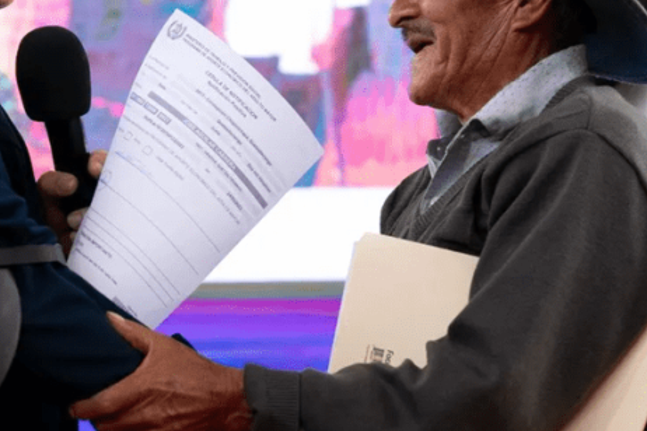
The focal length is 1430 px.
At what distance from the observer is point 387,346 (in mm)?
1904

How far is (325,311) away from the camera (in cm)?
455

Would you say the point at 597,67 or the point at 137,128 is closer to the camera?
the point at 137,128

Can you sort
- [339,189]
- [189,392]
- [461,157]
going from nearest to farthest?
[189,392] → [461,157] → [339,189]

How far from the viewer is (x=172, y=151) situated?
179 cm

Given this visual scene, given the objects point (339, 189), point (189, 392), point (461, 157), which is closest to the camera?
point (189, 392)

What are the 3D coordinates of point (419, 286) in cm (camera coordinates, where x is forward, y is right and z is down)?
(189, 12, 9)

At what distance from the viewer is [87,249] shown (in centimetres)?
183

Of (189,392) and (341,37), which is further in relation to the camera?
(341,37)

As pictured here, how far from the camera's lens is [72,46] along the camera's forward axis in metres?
2.02

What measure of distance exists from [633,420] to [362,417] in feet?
1.05

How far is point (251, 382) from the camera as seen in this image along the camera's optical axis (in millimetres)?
1741

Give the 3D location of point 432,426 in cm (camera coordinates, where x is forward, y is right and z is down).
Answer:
(170, 13, 24)

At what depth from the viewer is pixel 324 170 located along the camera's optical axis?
4570 millimetres

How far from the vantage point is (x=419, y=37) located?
214 centimetres

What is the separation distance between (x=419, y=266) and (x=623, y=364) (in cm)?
28

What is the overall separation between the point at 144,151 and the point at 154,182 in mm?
44

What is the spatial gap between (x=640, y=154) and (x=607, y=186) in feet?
0.26

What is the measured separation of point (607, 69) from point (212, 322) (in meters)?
2.47

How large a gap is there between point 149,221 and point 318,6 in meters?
2.91

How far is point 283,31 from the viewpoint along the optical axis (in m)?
4.59

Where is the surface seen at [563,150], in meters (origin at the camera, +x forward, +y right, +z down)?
(1.79, 0.30, -0.08)
